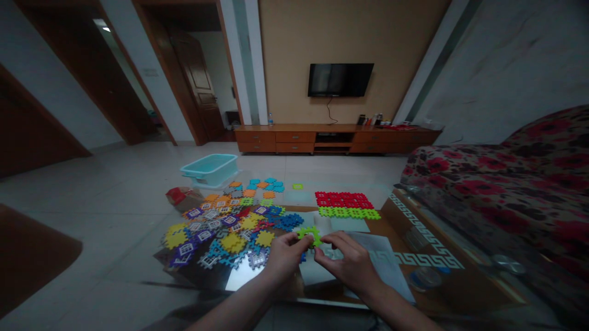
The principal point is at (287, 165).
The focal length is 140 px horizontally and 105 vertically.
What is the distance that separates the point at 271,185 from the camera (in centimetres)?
71.3

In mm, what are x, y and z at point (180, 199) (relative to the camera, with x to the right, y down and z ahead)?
(-760, 324, 1015)

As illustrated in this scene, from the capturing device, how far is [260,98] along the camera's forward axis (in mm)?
1867

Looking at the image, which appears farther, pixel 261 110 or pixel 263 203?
pixel 261 110

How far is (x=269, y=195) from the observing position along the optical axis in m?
0.650

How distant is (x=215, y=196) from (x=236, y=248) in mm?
324

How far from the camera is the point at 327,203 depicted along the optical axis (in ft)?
1.946

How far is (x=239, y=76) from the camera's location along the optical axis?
5.559 feet

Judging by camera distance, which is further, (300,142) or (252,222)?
(300,142)

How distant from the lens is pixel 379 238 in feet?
2.500

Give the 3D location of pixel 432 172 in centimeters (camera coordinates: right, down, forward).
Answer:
(97.4, 6.4, 94.6)

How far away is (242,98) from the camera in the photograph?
1.878 meters

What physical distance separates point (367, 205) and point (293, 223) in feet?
1.069

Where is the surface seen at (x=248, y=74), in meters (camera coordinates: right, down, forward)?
(-0.454, -1.418, 1.693)

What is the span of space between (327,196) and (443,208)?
88.2 cm

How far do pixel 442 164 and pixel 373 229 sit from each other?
707 millimetres

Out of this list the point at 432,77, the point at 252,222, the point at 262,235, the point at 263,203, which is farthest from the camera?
the point at 432,77

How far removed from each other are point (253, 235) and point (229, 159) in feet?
1.672

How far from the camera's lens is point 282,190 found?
691 millimetres

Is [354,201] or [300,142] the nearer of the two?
[354,201]

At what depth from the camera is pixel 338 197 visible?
0.629 metres

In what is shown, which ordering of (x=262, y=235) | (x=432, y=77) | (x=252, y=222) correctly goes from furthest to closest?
(x=432, y=77), (x=252, y=222), (x=262, y=235)

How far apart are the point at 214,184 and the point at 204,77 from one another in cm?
290.8
